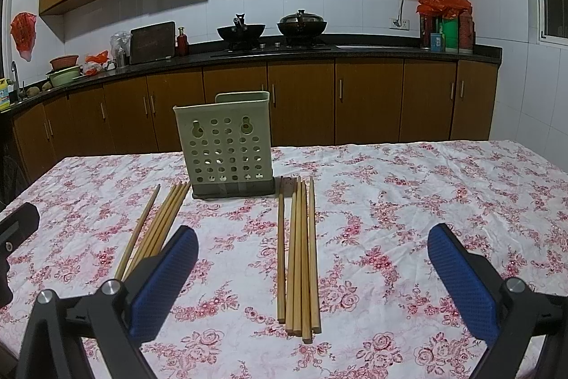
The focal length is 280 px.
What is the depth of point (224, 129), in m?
0.365
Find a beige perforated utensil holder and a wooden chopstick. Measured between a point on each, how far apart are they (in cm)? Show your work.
Beige perforated utensil holder: at (224, 136), depth ≈ 37.0 cm
Wooden chopstick: at (312, 194), depth ≈ 40.8 cm
Difference across the image ≈ 14.7 cm
Depth difference = 40.8 - 37.0 = 3.8 cm
Distance = sqrt(difference across the image^2 + depth difference^2) = sqrt(14.7^2 + 3.8^2) = 15.2 cm
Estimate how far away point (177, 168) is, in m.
0.492
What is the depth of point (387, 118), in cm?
167.5
